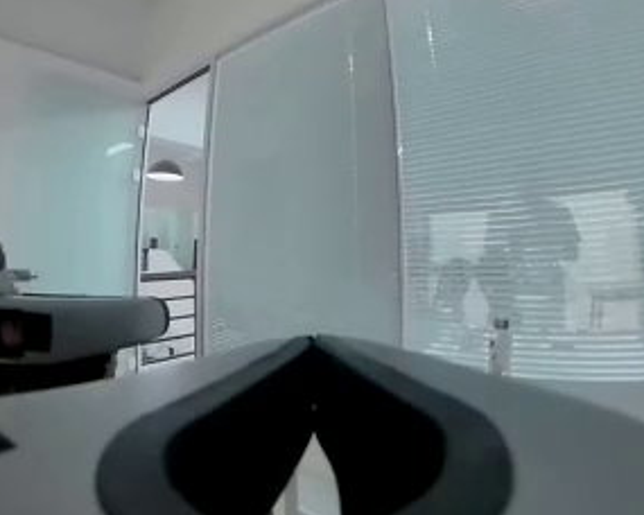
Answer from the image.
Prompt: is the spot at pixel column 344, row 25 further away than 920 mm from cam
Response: yep

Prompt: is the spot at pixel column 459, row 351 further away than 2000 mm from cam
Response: nope

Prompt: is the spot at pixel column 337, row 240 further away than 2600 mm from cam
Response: nope

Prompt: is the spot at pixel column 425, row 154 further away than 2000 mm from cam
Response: nope

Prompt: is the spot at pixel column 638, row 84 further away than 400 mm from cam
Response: yep

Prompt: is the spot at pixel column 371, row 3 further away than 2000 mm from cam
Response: nope

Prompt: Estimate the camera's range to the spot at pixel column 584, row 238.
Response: Looks like 837 mm.

